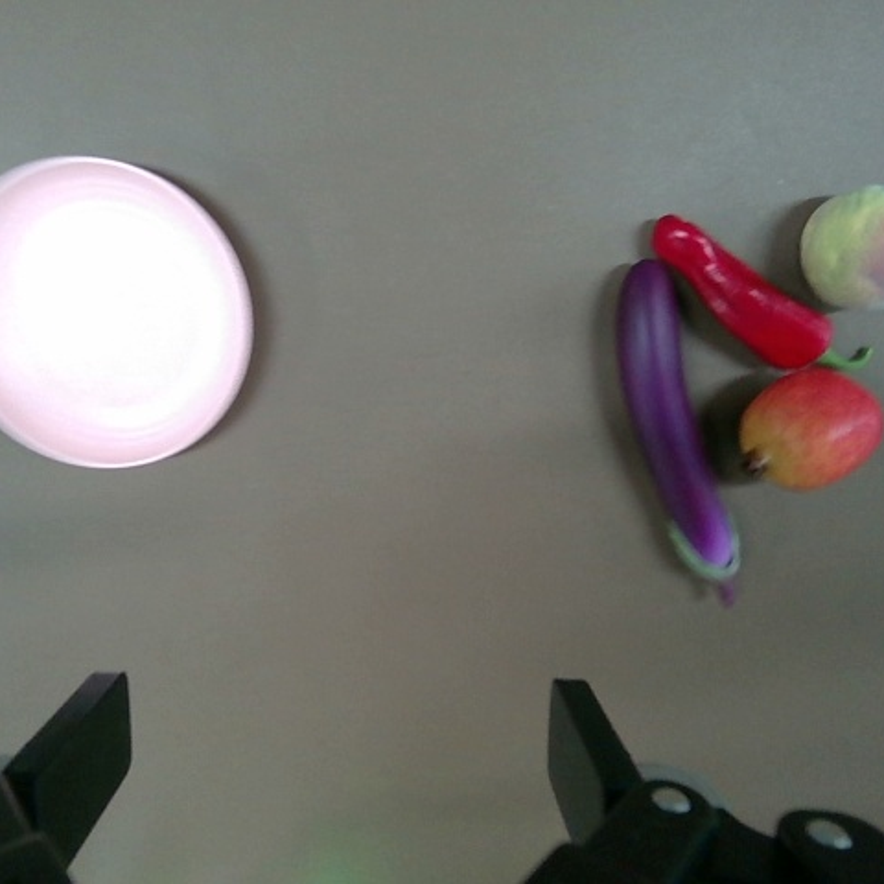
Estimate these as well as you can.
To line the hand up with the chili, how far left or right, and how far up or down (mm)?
267 right, 109 up
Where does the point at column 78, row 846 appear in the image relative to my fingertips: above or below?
below
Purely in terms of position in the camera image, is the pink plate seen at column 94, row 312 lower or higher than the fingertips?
higher
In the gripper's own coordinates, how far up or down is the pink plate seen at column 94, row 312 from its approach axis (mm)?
126 up
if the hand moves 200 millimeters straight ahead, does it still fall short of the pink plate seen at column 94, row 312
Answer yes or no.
yes
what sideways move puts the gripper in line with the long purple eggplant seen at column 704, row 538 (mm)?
229 right
